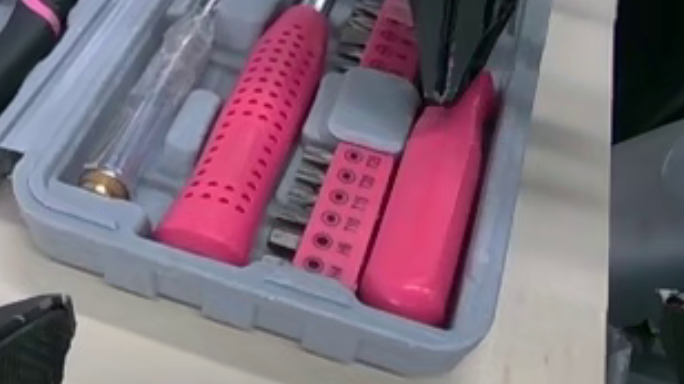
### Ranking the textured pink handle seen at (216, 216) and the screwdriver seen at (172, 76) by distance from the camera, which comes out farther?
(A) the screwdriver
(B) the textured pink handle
A

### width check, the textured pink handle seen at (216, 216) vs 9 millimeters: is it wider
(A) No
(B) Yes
B

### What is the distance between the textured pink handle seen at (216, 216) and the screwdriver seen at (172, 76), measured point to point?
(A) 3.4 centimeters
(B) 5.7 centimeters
B

